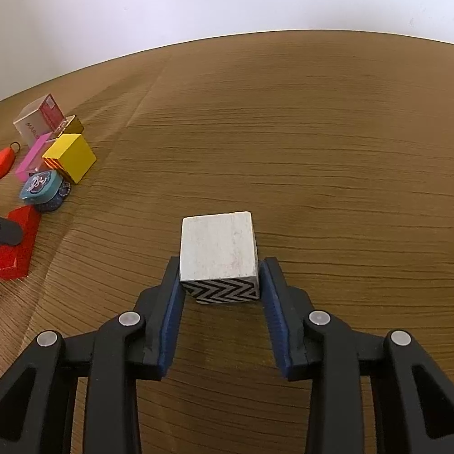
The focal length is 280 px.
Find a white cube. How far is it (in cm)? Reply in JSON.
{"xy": [219, 261], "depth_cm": 9.7}
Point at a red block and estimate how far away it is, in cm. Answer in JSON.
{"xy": [10, 263], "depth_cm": 13.8}
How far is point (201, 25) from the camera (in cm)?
34.6
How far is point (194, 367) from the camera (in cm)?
10.0
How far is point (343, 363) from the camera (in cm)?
5.2
